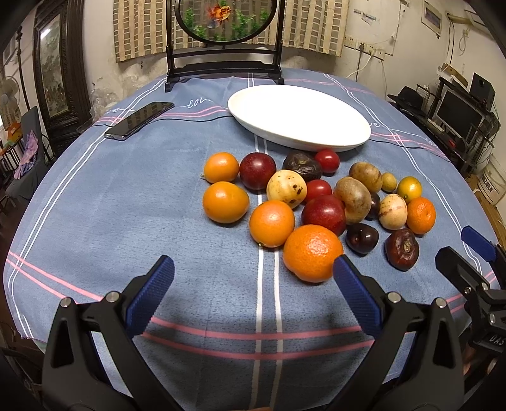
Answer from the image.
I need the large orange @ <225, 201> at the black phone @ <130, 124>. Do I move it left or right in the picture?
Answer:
Left
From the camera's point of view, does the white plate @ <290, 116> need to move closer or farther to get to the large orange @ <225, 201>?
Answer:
Closer
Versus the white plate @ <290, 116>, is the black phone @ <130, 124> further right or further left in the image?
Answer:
Left
